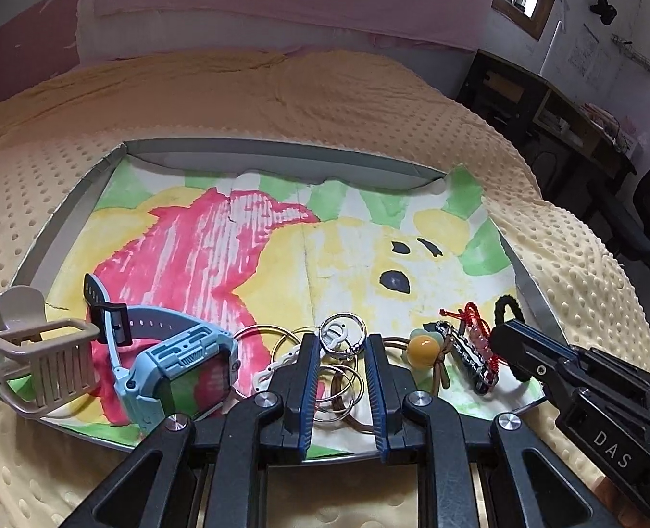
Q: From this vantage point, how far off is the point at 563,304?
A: Approximately 0.201m
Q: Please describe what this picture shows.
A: A black gripper is held over a shallow grey-edged tray with a colourful painted lining, which sits on a cream dimpled cover and holds a watch, metal rings, a small beige basket and other little items.
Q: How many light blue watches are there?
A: There is one light blue watch.
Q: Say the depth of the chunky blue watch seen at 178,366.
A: Approximately 0.088m
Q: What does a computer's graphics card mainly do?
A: It produces the images that are shown on the screen.
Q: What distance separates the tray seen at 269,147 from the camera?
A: Approximately 0.256m
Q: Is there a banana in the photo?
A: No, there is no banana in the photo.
